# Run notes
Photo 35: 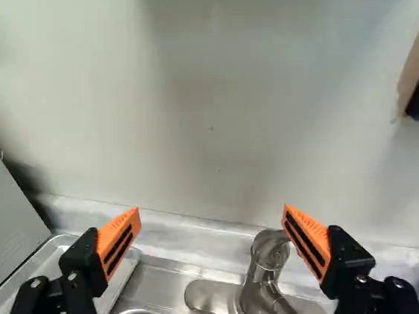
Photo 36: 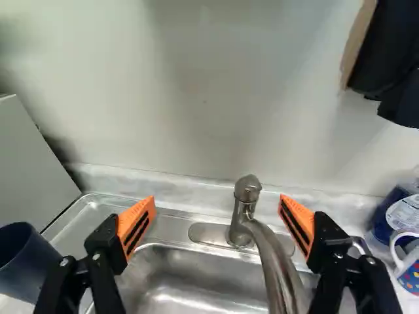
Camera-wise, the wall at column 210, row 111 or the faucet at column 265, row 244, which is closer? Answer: The faucet
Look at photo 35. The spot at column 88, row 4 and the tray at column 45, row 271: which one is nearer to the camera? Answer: The spot at column 88, row 4
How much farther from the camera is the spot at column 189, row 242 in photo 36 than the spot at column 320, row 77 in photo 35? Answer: 163 mm
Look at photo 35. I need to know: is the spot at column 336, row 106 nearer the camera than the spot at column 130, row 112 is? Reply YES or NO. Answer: YES
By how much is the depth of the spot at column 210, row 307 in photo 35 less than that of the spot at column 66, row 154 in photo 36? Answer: 171 mm
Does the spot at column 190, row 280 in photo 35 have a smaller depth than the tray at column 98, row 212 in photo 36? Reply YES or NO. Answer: YES
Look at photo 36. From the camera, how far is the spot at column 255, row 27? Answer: About 238 mm
